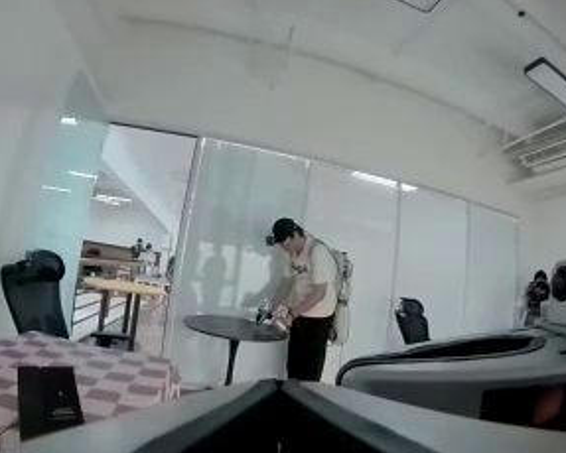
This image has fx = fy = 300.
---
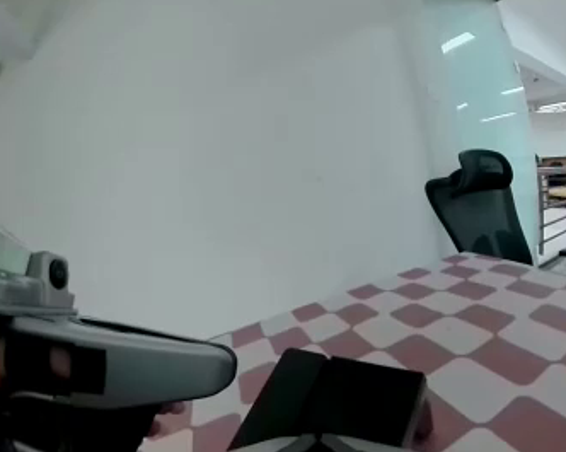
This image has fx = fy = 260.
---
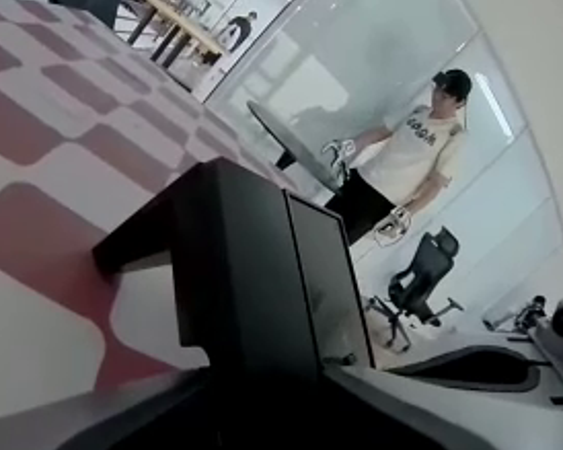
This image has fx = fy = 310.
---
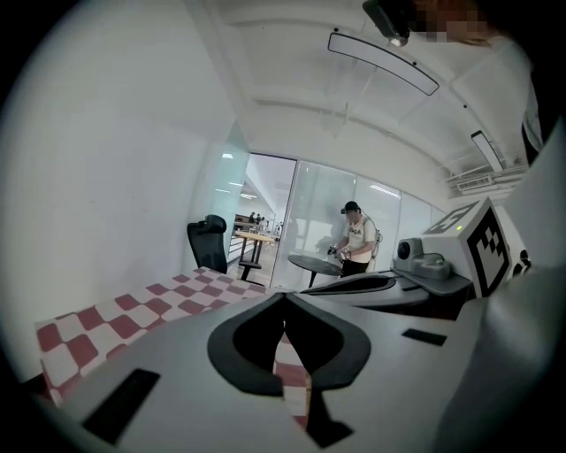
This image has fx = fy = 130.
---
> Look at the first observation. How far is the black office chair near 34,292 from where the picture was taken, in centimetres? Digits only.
126
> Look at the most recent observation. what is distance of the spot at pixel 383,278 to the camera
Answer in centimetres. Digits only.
10
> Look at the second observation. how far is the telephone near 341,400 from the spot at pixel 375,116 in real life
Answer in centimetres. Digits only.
130
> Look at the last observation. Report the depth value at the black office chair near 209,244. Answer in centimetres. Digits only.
113
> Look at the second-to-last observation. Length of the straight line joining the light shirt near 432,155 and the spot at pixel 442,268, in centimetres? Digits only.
112
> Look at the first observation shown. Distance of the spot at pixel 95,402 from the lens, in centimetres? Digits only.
57
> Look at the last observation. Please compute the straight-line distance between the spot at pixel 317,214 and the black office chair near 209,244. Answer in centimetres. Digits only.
174
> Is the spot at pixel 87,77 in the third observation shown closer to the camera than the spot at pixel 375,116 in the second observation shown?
Yes.
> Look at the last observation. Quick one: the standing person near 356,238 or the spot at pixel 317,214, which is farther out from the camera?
spot at pixel 317,214
